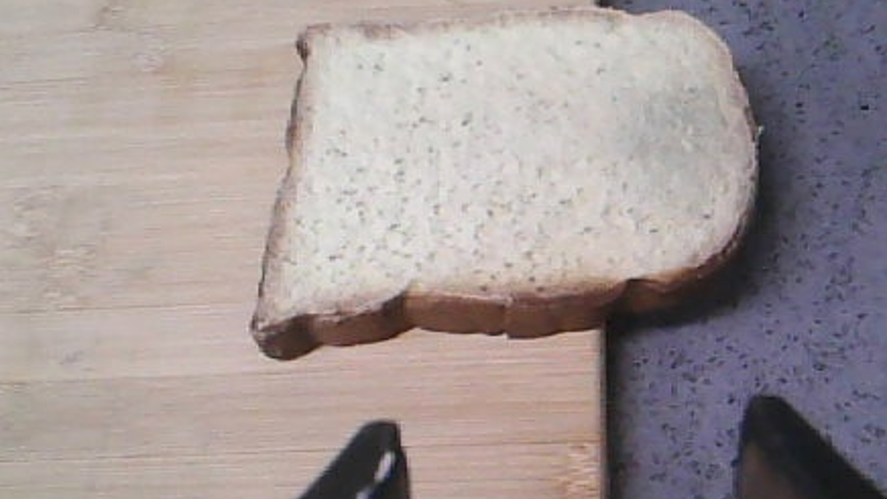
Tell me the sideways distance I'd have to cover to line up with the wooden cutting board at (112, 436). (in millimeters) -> Left by 123mm
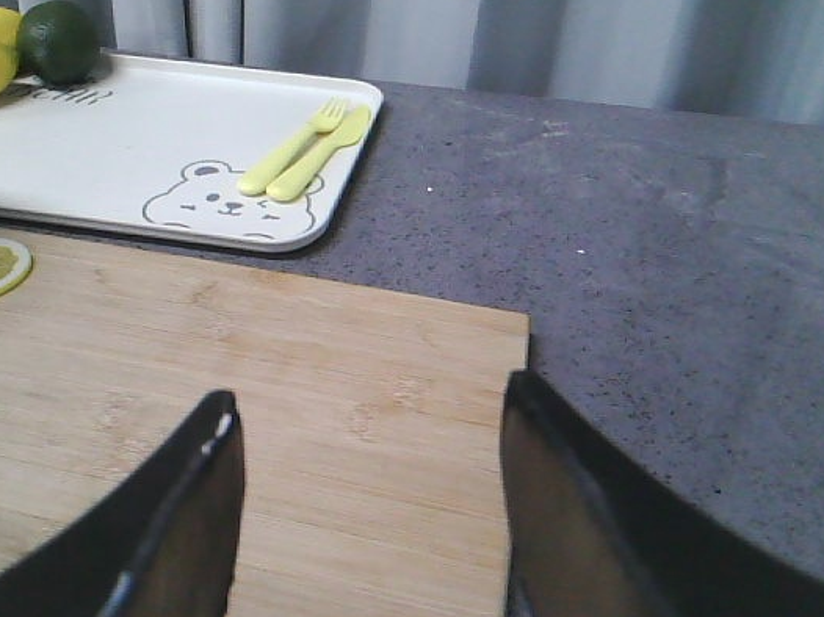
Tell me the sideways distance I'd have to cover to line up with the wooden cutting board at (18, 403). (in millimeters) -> Left by 158mm
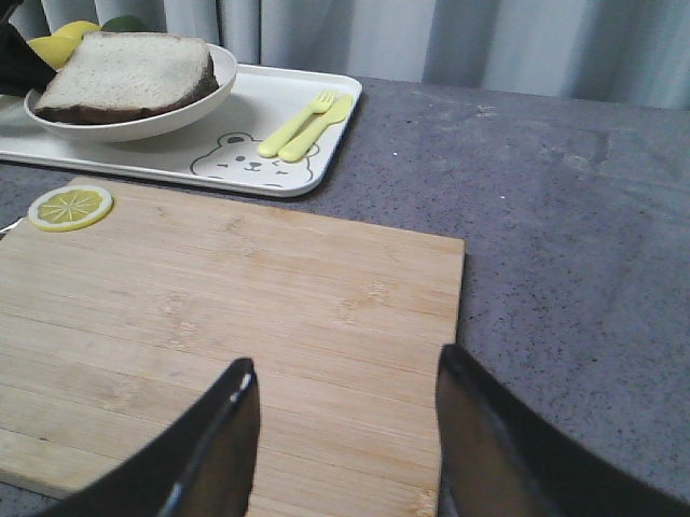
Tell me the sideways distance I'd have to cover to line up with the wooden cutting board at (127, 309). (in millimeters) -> Left by 138mm
